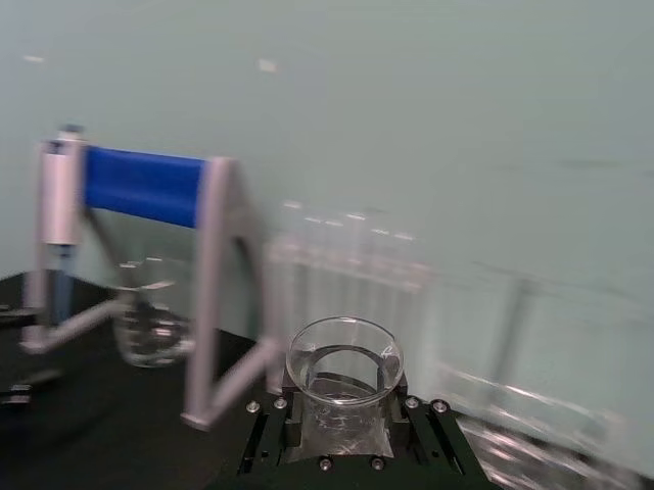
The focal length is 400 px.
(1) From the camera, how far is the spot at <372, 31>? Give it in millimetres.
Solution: Around 364 millimetres.
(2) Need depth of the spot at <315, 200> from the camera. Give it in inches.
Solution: Around 17.8 inches.
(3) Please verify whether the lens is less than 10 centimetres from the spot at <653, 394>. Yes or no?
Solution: No.
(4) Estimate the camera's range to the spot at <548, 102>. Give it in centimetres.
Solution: Around 31.9 centimetres.
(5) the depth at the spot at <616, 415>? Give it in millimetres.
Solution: Around 372 millimetres.
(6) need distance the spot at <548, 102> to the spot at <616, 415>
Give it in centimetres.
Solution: Around 29.4 centimetres.
